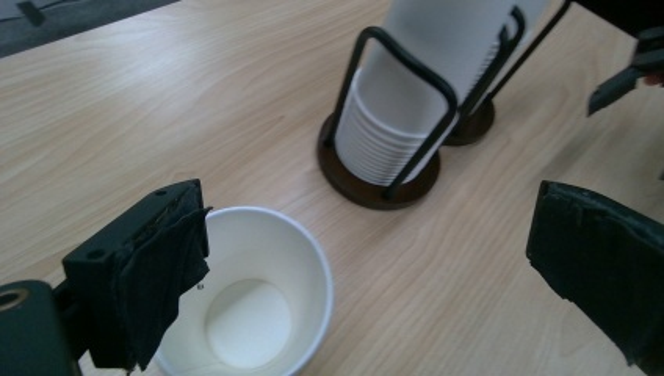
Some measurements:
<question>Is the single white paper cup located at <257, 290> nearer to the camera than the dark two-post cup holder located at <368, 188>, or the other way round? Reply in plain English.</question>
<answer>Closer: the single white paper cup</answer>
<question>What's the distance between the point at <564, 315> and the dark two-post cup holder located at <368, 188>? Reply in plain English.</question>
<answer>Around 6.9 inches.</answer>
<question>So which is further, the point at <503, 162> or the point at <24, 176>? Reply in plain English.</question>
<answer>The point at <503, 162>, by depth.</answer>
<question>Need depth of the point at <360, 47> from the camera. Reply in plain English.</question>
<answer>Estimated at 7.6 inches.</answer>
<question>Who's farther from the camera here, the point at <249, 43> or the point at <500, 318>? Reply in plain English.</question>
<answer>That would be the point at <249, 43>.</answer>
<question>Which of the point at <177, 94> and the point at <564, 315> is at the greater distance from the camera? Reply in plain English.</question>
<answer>The point at <177, 94> is more distant.</answer>
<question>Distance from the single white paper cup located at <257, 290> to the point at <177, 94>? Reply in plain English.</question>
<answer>About 7.4 inches apart.</answer>
